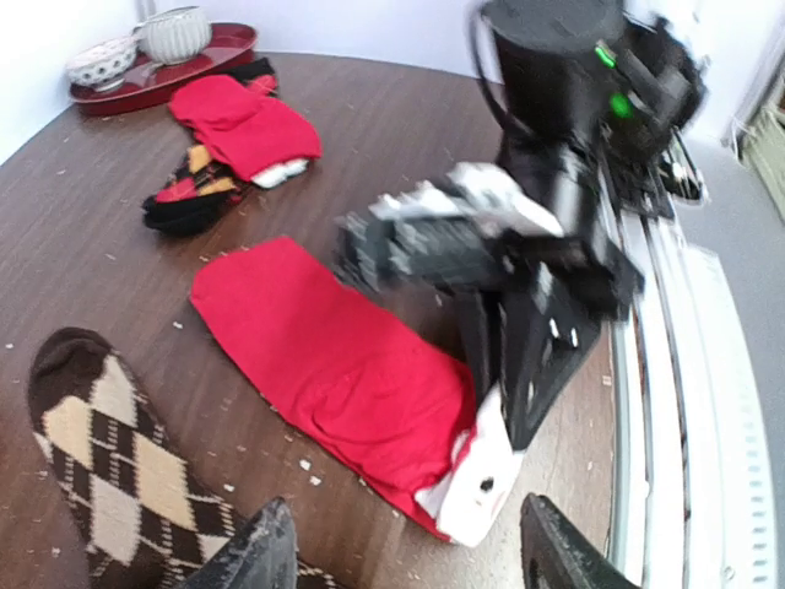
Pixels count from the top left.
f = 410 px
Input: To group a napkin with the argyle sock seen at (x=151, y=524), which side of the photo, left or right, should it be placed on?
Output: left
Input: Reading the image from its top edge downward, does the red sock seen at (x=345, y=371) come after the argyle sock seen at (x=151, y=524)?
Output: no
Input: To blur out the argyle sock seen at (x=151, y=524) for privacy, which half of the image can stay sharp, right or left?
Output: right
